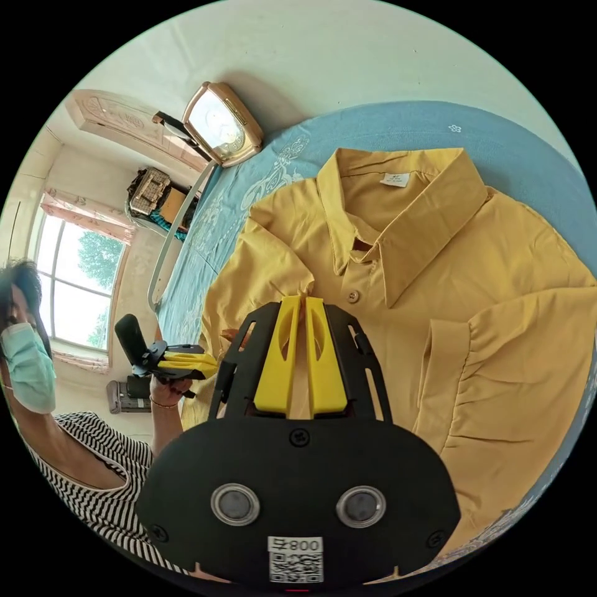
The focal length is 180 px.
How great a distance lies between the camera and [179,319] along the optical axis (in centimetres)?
53.1

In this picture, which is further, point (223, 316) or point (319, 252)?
point (223, 316)

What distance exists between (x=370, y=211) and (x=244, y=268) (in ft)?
0.71

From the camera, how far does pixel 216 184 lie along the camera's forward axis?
26.22 inches

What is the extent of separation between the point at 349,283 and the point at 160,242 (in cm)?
301.9

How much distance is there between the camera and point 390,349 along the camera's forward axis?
6.11 inches

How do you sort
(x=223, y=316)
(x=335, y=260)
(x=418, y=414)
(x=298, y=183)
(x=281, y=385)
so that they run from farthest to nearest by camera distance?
1. (x=223, y=316)
2. (x=298, y=183)
3. (x=335, y=260)
4. (x=418, y=414)
5. (x=281, y=385)

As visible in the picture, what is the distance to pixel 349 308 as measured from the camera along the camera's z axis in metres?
0.19

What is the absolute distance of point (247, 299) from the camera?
281 millimetres

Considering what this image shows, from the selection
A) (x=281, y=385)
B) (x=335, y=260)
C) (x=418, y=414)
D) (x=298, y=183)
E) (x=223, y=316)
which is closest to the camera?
(x=281, y=385)

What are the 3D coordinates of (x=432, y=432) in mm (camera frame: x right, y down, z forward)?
(123, 120, 109)

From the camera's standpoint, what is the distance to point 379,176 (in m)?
0.19

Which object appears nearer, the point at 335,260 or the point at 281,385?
the point at 281,385

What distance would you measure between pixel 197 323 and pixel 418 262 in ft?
1.62

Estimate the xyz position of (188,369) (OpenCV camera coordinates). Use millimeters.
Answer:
(-174, 101, 227)

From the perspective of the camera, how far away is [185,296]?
0.54m

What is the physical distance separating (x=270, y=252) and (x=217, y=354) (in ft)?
0.67

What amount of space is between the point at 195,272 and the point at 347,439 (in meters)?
0.62

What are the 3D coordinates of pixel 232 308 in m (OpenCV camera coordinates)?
(-0.123, 0.007, 0.295)

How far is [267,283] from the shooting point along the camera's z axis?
24.5 centimetres

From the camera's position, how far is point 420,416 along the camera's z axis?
0.398 feet

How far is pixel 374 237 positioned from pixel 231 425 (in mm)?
190

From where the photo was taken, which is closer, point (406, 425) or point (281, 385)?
point (281, 385)
